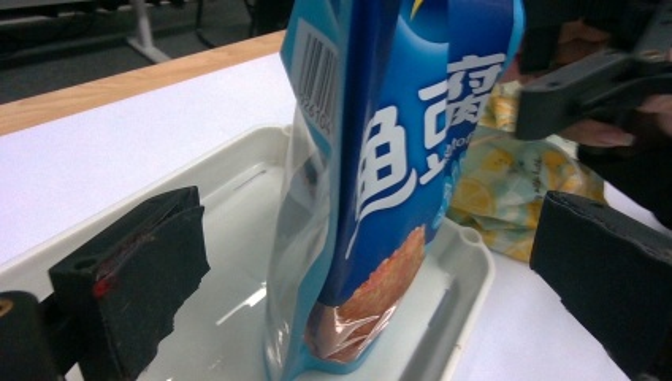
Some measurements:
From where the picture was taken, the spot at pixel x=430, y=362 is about 204 mm away.
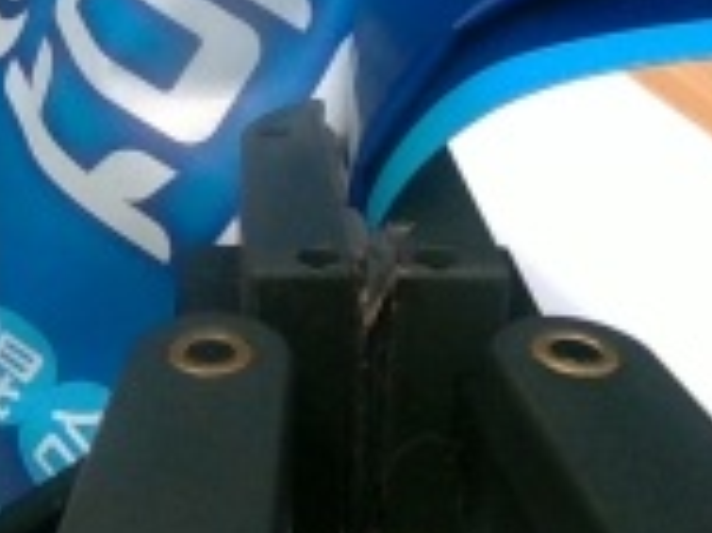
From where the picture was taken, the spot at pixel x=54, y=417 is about 147 mm away.
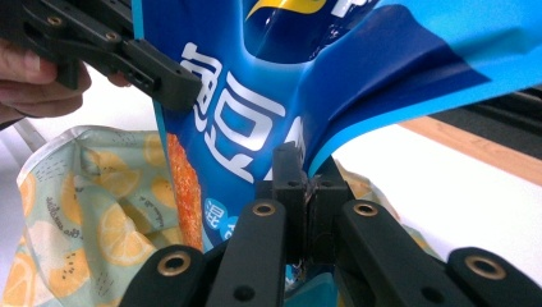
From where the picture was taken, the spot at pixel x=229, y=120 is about 129 mm away.
